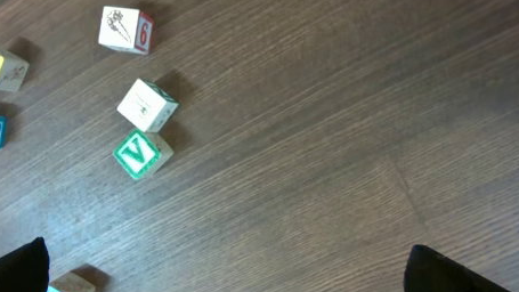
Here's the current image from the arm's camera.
1. To centre the green-lettered cube seen at x=143, y=152 by trimming the frame, which side should I trim, left or right?
Right
2. With a gradient filter shading the upper part of the frame, which of the white cube seen at x=128, y=24 or the green-lettered cube seen at x=143, y=152 receives heavier shading?
The white cube
3. If the gripper is at the image centre, which way, left or right, must it move in the image to reach the green-lettered cube seen at x=143, y=152?
Left
